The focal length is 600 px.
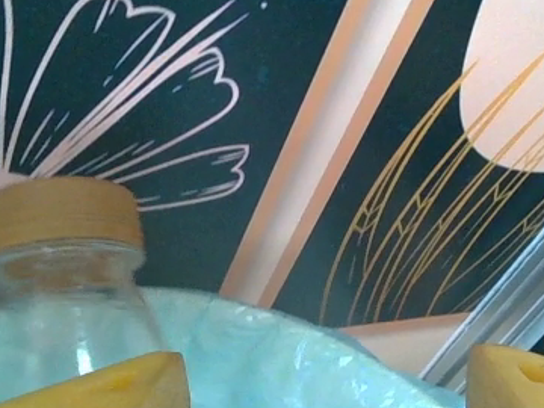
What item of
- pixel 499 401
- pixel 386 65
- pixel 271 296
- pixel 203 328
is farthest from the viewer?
pixel 271 296

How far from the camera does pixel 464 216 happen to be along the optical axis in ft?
1.308

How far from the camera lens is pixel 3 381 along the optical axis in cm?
16.8

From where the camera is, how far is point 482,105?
31.9 cm

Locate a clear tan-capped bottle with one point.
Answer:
(58,228)

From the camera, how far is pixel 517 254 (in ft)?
1.522

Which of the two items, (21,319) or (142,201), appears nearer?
(21,319)

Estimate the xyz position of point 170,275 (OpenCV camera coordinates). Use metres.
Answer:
(-0.055, 0.039, 0.335)

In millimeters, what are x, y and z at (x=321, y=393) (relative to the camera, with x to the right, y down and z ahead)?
(16, 60, 194)

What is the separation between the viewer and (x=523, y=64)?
1.003 ft

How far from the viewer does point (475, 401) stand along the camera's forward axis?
0.089 m

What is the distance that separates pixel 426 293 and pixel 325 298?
0.318 ft

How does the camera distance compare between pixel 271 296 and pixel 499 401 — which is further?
pixel 271 296

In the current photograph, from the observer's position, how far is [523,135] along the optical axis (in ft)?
1.158

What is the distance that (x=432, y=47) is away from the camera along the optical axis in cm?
27.6

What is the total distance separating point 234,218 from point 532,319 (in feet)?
0.978

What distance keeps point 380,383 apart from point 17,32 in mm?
168

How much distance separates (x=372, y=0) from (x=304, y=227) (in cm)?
14.3
